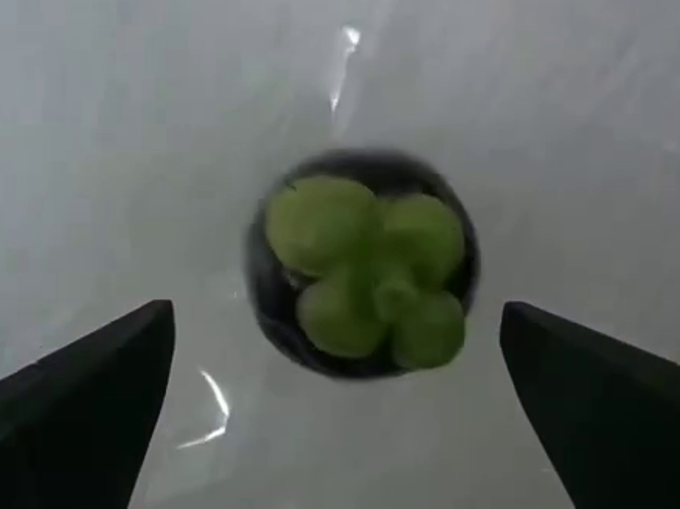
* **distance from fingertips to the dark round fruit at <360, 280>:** 2.5cm.
